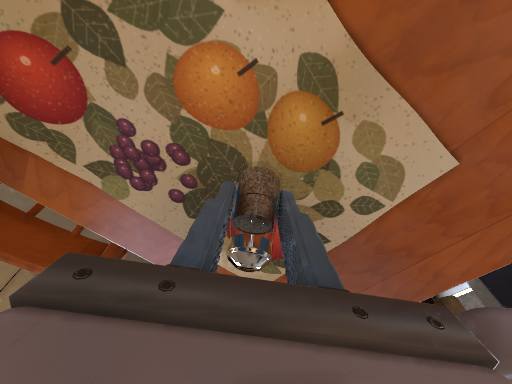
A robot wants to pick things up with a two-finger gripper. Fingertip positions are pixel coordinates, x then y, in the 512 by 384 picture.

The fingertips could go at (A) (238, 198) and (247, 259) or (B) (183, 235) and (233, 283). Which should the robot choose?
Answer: A

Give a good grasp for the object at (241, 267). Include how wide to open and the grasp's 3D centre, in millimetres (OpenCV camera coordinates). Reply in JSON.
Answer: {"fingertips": [[222, 207], [280, 255]], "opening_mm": 65, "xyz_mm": [-2, 32, 183]}

